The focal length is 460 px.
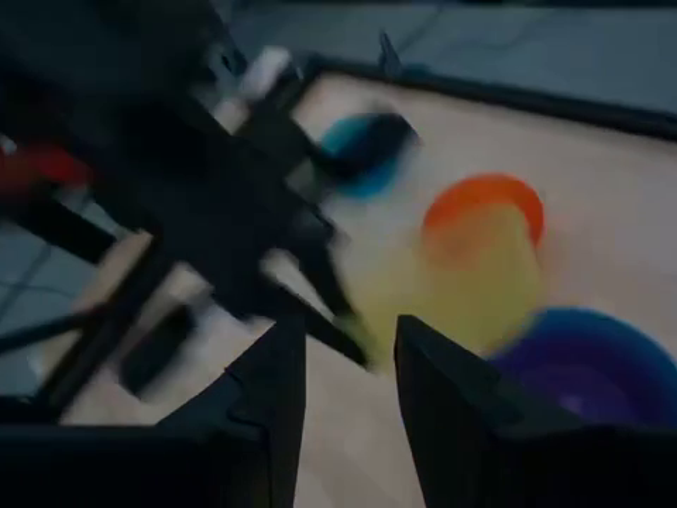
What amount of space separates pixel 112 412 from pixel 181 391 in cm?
13.4

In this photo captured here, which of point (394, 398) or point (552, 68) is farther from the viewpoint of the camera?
point (552, 68)

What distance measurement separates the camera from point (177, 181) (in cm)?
20.9

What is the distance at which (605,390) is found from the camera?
1.209 feet

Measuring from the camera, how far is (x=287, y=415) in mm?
75

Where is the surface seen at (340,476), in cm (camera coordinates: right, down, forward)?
(0.1, 22.1, 45.6)

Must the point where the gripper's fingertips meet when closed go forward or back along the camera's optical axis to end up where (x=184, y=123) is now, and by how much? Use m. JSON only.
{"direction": "forward", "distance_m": 0.093}

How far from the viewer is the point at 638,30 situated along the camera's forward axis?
1396mm

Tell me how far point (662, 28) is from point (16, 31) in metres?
1.684

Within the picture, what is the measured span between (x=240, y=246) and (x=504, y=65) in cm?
161.4

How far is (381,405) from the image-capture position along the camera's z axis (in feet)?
1.550

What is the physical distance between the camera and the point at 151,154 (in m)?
0.204

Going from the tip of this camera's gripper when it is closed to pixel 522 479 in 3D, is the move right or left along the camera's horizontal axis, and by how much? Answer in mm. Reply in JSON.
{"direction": "right", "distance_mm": 19}

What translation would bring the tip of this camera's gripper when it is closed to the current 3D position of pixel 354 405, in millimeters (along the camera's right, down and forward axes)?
(14, 141, 376)

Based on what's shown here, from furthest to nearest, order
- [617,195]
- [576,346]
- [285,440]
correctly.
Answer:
1. [617,195]
2. [576,346]
3. [285,440]

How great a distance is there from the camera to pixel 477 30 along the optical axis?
1729 mm

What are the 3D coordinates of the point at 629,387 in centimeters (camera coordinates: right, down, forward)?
(21.4, 9.8, 35.3)

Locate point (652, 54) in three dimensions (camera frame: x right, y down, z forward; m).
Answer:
(0.866, -0.553, 1.336)

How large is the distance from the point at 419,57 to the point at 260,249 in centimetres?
181.0

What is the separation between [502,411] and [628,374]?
13.97 inches

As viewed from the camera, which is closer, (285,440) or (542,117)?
(285,440)

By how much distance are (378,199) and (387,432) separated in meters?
0.286

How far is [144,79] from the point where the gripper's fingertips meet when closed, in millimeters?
134

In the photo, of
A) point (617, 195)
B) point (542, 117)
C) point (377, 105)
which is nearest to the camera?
point (617, 195)

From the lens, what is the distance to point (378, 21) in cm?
208.0

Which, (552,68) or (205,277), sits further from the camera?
(552,68)

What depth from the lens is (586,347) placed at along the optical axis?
1.234 ft
